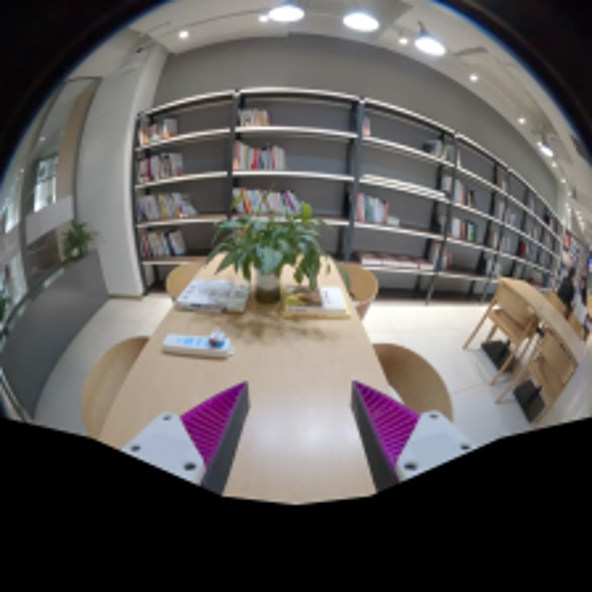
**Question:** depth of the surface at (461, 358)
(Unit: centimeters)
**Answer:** ~160.8 cm

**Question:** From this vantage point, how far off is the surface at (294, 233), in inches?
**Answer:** ~27.0 in

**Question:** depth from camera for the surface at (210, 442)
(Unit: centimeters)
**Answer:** ~8.4 cm

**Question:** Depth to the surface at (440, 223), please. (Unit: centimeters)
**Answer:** ~213.6 cm

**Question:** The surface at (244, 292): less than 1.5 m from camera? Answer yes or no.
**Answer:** Yes

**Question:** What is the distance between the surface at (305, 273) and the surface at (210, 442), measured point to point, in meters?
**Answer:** ~0.664 m

